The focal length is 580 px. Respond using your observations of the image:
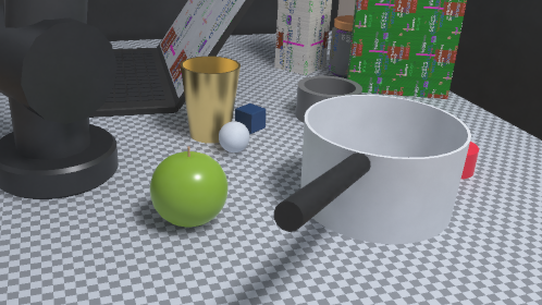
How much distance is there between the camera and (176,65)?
93.8cm

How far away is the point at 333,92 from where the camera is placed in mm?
889

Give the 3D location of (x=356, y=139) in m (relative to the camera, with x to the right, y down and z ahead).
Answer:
(0.104, -0.015, 0.699)

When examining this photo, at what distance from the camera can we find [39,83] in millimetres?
555

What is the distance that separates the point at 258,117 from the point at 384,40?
0.906 ft

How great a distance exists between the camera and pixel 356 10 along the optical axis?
916 millimetres

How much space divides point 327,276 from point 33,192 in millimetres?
321

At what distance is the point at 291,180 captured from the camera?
2.231 ft

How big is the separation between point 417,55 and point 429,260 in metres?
0.473

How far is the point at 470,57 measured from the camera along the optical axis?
1.197 m

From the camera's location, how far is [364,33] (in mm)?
929

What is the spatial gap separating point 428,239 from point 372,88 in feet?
1.411

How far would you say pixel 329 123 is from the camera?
2.208 feet

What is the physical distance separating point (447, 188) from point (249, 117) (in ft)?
1.010

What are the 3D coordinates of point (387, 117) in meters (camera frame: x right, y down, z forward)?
(0.139, -0.042, 0.686)

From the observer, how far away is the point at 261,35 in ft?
4.226

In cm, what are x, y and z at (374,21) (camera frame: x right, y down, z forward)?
(16.6, -20.9, 91.9)
